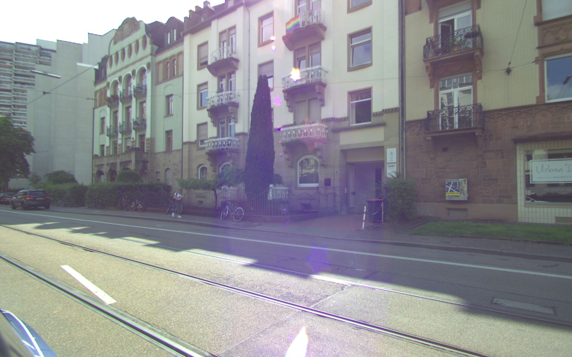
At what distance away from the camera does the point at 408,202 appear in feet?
51.0

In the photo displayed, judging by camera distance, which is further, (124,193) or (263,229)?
(124,193)

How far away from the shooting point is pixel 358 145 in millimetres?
18321

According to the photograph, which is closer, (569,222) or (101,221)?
(569,222)

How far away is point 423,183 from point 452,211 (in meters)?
1.90

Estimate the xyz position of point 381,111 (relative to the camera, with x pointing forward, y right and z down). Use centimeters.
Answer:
(1777, 535, -364)

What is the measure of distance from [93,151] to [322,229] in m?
39.2

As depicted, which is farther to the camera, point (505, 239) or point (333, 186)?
point (333, 186)

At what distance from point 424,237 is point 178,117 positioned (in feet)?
83.1

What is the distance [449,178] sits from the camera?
15483 mm

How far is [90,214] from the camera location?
2078 cm

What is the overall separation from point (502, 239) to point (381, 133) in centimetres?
925

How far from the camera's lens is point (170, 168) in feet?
98.9

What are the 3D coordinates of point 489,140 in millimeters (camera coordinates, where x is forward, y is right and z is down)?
(14739, 9417, -1712)

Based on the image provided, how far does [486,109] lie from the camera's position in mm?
14833

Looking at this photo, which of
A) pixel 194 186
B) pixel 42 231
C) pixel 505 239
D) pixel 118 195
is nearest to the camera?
pixel 505 239

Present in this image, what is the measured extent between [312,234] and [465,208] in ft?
27.3

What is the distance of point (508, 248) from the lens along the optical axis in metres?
8.68

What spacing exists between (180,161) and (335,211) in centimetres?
1682

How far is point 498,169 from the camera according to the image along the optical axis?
1453 centimetres

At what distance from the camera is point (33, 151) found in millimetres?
50005

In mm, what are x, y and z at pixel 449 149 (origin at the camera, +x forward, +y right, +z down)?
(15769, 8125, -1387)

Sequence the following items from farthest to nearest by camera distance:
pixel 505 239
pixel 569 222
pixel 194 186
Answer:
pixel 194 186 → pixel 569 222 → pixel 505 239
